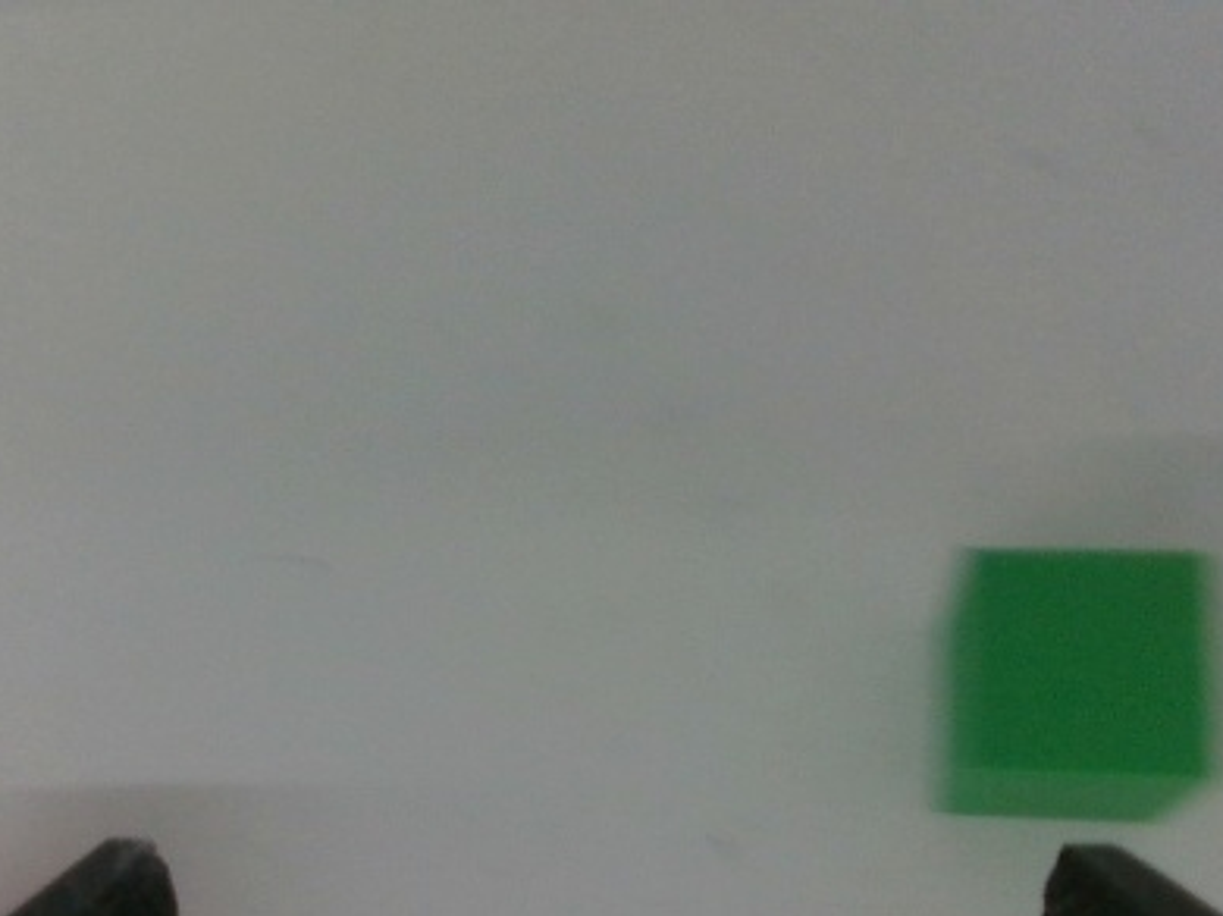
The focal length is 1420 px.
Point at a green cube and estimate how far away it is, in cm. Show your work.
Location: (1077, 632)
Opposite edges: (1073, 817), (1079, 554)
Size in pixels = √((1079 - 1073)² + (817 - 554)²) = 263 px
Real size ≈ 6.2 cm
Depth = focal length × real size / size in pixels = 1420 × 6.2 / 263 = 33.5 cm
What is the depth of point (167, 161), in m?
0.433
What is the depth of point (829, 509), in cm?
37.4
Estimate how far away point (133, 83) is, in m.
0.444
